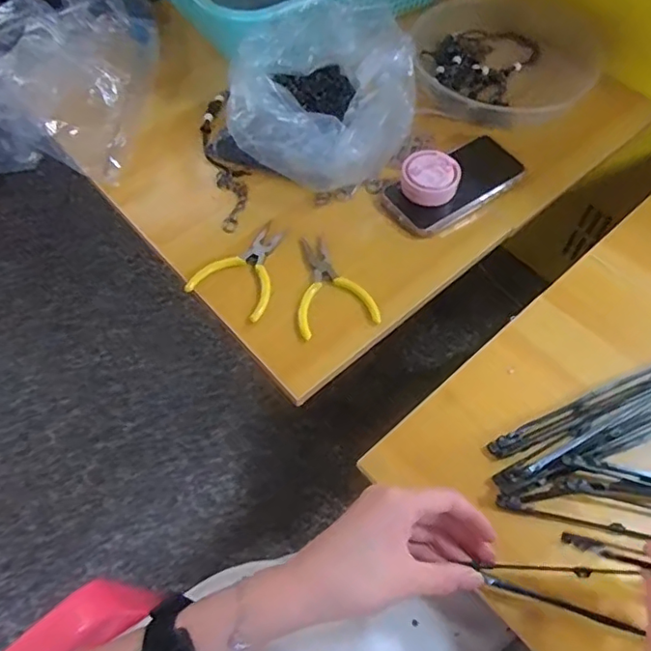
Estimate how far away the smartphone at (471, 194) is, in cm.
61.5
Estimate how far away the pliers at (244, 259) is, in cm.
56.6
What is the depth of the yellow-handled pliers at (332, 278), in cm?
55.5
